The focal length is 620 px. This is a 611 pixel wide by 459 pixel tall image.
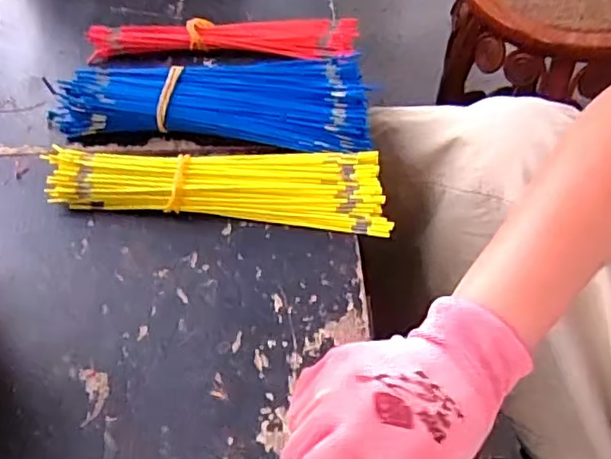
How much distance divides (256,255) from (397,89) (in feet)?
3.575

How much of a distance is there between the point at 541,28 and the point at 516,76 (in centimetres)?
7.8

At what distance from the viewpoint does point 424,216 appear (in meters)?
0.529

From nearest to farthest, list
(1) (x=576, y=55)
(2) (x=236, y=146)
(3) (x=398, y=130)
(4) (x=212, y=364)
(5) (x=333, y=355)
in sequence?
(5) (x=333, y=355), (4) (x=212, y=364), (2) (x=236, y=146), (3) (x=398, y=130), (1) (x=576, y=55)

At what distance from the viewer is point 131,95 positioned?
0.487 m

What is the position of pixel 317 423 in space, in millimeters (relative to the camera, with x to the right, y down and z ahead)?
(5, 84, 267)

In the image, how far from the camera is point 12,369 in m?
0.377

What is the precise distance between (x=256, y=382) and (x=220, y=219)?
0.418ft

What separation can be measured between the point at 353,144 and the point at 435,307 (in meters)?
0.186

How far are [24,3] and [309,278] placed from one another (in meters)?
0.441

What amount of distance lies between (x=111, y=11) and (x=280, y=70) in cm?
22.5

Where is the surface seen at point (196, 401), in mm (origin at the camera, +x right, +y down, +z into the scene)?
(-63, 99, 357)

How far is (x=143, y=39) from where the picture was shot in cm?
56.0

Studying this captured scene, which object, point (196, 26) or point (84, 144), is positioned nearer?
point (84, 144)

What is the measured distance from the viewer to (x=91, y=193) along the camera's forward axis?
0.444m

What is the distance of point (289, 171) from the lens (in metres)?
0.449

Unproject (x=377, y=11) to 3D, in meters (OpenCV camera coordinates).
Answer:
(0.184, -0.559, 1.588)

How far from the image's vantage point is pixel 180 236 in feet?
1.421

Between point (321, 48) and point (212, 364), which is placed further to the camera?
point (321, 48)

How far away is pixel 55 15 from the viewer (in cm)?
61.1

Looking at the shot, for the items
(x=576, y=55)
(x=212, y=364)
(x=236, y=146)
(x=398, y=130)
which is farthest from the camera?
(x=576, y=55)

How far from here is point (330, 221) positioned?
43.4 centimetres

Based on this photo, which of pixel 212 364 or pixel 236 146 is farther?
pixel 236 146
